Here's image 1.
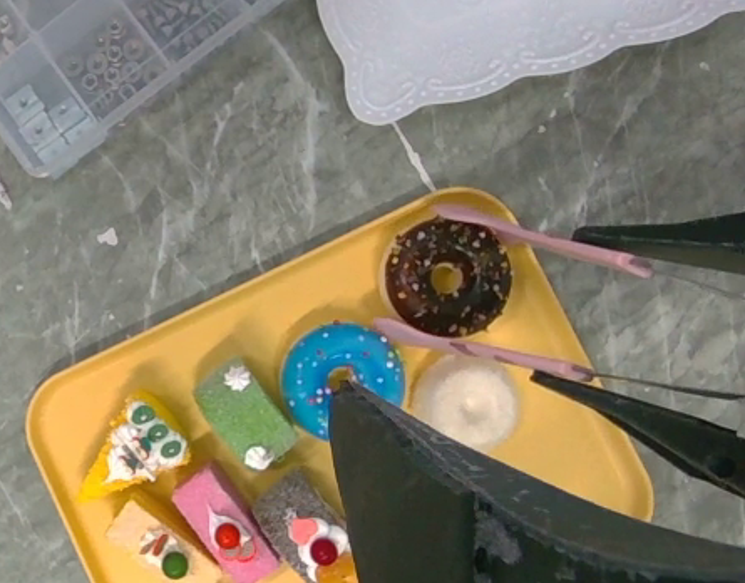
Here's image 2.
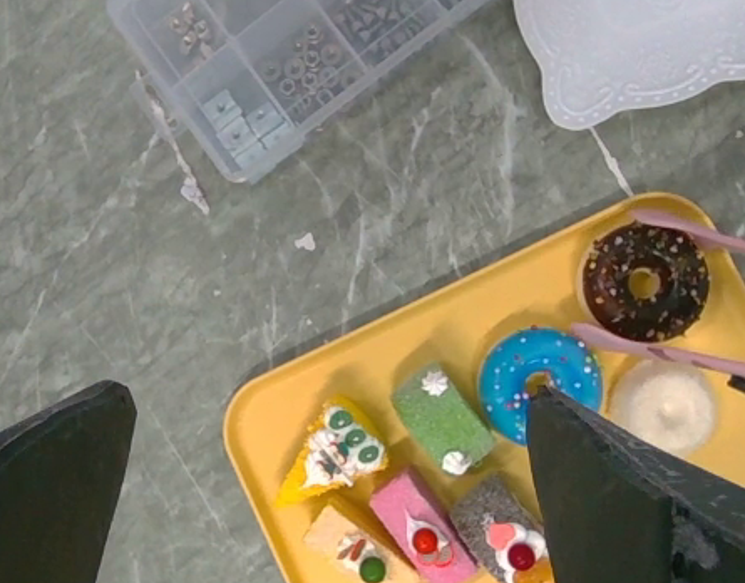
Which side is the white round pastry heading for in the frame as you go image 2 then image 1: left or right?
Left
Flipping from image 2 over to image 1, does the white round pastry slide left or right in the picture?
Left
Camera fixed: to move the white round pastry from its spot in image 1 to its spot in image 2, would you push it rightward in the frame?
Yes
